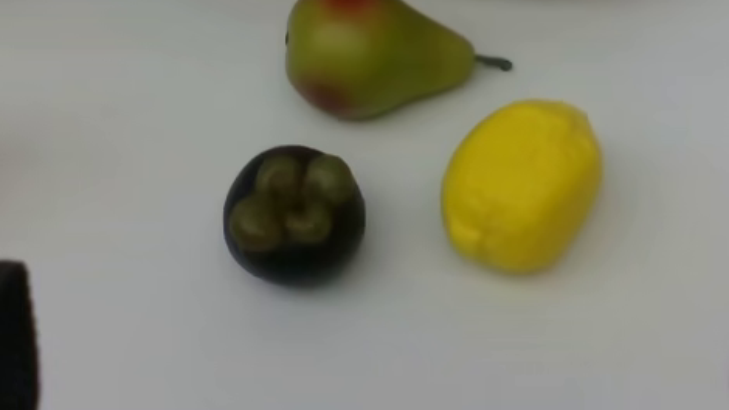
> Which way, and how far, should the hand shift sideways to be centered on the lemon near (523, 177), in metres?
0.07 metres to the right
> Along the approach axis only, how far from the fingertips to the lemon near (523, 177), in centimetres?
25 centimetres
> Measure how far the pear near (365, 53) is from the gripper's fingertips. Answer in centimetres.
33 centimetres
